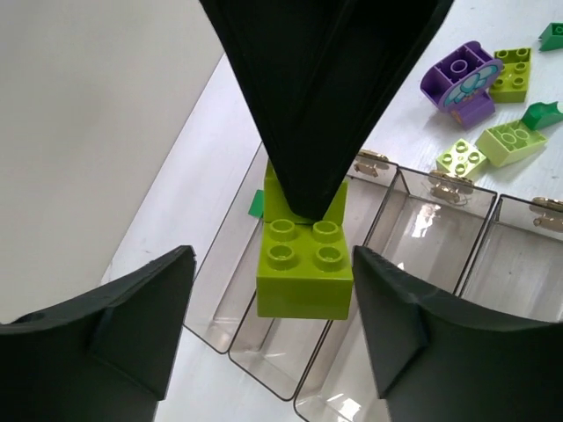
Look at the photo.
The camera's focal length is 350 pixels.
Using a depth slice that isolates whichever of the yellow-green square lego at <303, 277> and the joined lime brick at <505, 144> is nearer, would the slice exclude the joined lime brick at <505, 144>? Yes.
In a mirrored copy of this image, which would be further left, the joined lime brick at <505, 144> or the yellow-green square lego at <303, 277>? The joined lime brick.
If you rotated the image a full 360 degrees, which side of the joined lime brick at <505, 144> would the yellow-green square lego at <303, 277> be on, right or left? Left.
